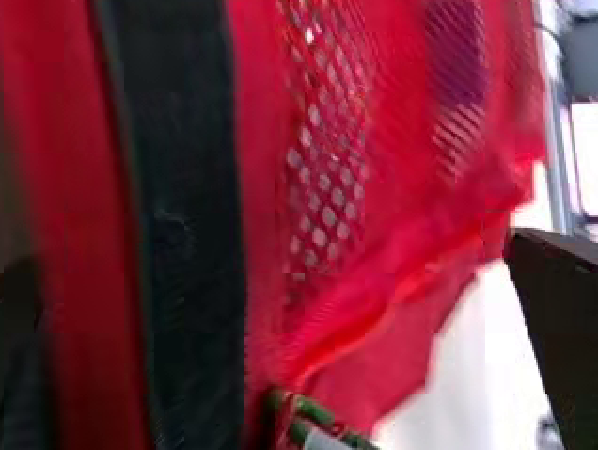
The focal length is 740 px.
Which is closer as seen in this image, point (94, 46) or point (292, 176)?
point (94, 46)

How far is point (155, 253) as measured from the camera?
0.236 feet

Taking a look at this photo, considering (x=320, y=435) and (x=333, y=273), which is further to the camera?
(x=333, y=273)

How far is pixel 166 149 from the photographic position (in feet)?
0.239

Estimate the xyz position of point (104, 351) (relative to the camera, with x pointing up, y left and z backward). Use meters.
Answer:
(-0.012, 0.019, -0.071)

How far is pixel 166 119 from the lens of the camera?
73 millimetres

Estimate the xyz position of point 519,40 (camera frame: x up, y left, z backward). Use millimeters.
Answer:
(57, -68, -229)

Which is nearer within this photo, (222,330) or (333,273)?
(222,330)

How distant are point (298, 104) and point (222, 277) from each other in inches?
1.73

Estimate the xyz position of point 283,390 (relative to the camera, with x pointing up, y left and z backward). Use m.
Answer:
(-0.022, 0.002, -0.100)

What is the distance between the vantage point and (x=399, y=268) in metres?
0.154

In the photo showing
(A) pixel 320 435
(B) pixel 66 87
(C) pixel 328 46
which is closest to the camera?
(B) pixel 66 87

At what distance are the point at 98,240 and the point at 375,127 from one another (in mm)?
85

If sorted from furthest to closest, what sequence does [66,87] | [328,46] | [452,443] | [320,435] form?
[452,443], [328,46], [320,435], [66,87]

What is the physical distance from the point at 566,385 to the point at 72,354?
5.7 centimetres

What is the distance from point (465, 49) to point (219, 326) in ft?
0.445

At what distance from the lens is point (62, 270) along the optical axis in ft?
0.230

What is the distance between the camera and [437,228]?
17.5 cm

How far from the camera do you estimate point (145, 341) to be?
0.235ft

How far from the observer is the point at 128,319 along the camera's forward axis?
2.78 inches

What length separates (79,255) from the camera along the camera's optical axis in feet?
0.229

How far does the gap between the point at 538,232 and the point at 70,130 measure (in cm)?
6.7
